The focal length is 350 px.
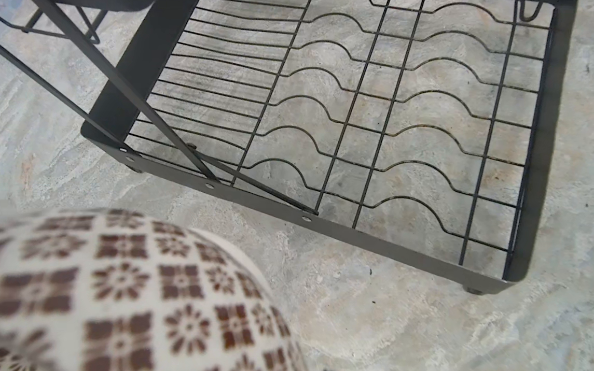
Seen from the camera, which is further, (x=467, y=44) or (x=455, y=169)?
(x=467, y=44)

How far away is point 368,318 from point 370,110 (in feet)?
0.613

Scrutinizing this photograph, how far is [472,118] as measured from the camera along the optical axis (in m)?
0.322

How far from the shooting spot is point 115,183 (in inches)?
16.10

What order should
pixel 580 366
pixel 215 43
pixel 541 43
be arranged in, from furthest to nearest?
pixel 215 43 → pixel 541 43 → pixel 580 366

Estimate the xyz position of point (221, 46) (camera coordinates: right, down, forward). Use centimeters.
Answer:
(-9.4, -16.3, 44.4)

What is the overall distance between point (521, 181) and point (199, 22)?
41.8 cm

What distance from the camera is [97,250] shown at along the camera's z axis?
58 mm

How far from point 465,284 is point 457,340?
46 millimetres

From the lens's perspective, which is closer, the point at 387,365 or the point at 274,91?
the point at 387,365

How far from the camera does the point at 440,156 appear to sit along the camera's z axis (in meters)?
0.321

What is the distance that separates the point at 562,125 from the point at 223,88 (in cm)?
35.1

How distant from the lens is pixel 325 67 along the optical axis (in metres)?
0.383

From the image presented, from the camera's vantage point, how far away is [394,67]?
0.357 meters

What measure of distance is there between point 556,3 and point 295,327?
1.220ft

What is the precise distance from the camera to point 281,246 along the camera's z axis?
336 millimetres

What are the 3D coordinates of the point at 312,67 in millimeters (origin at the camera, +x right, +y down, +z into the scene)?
(16, -123, 389)

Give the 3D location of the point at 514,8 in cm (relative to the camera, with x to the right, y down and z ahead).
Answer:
(21.7, -16.5, 34.5)

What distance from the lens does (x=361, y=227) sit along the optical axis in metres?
0.322

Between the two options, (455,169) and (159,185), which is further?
(159,185)

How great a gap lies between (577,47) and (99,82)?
0.557 metres

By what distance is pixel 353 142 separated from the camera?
345mm

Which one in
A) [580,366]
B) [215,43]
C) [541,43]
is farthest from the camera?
[215,43]
